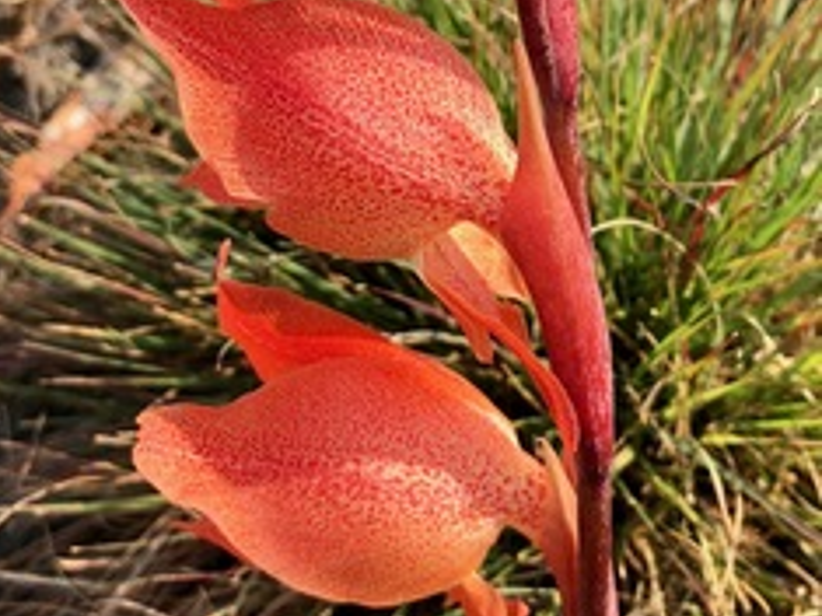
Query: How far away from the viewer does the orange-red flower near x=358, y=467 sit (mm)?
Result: 384 mm
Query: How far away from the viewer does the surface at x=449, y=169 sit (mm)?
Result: 374 mm
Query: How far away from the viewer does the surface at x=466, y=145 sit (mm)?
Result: 376 mm
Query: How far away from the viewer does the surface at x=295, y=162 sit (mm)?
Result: 372 mm
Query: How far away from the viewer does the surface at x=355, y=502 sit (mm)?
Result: 385 mm
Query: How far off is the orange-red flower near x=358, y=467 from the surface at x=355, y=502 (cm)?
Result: 0.5 cm
